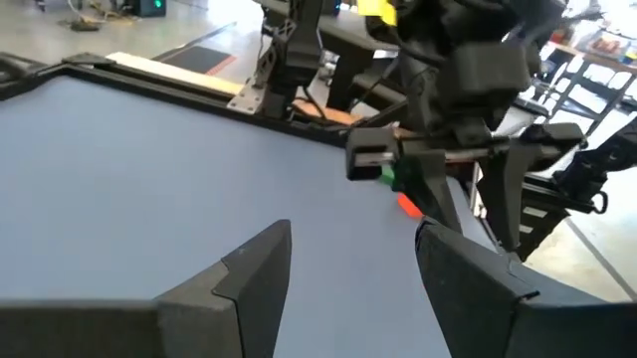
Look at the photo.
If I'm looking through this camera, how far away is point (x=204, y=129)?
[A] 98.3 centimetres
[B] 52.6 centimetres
[B] 52.6 centimetres
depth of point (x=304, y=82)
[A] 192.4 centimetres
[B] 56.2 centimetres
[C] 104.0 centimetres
[B] 56.2 centimetres
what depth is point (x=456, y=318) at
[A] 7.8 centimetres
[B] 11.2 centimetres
[A] 7.8 centimetres
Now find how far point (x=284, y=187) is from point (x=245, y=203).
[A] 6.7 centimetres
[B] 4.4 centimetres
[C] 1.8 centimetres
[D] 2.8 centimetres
[A] 6.7 centimetres
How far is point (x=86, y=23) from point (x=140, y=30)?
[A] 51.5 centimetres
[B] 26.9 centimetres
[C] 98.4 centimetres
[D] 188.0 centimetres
[A] 51.5 centimetres
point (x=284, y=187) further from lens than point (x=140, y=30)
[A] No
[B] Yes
[A] No
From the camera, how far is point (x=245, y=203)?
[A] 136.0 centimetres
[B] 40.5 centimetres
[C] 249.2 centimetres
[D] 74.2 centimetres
[B] 40.5 centimetres
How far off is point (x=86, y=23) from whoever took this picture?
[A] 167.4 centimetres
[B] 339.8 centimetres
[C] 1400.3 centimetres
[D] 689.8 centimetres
[B] 339.8 centimetres
